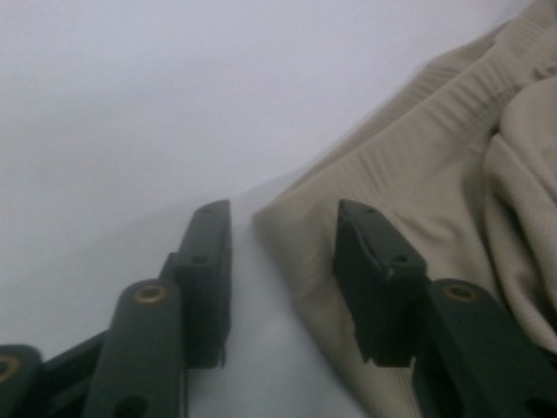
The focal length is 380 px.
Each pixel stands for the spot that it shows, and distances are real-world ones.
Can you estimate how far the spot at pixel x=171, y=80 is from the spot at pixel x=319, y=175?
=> I'd say 72 mm.
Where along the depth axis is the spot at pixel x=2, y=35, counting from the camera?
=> The depth is 132 mm.
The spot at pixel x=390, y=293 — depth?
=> Close to 75 mm.
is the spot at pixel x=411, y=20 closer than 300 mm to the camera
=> yes
